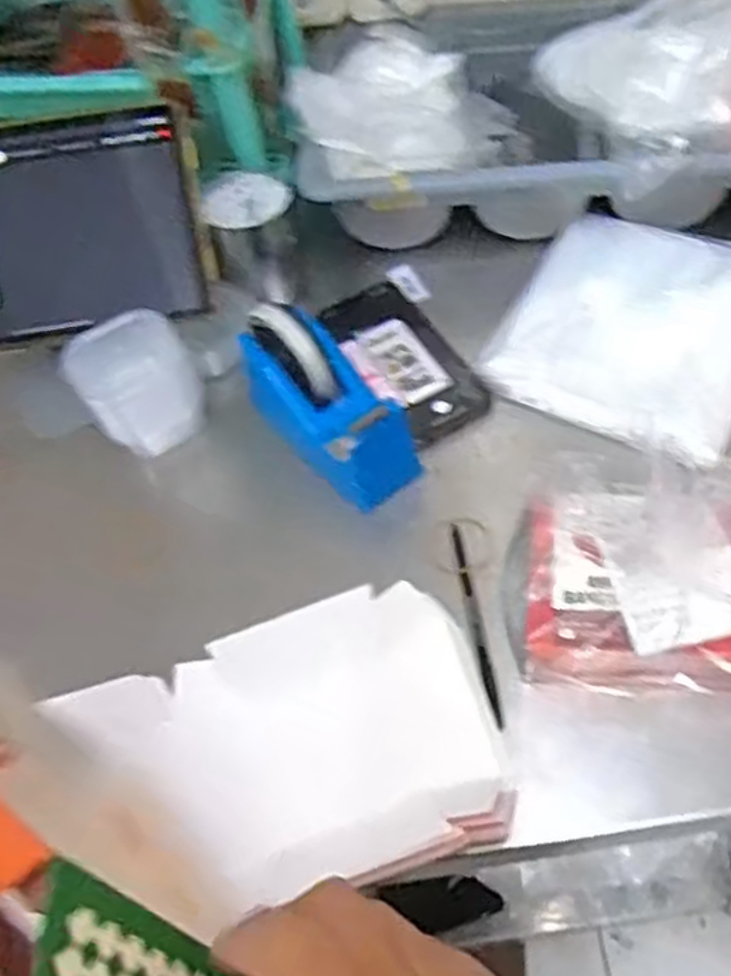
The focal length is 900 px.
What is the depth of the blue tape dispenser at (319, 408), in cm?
65.9
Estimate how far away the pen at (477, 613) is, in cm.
59.7
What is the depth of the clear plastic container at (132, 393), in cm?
68.5
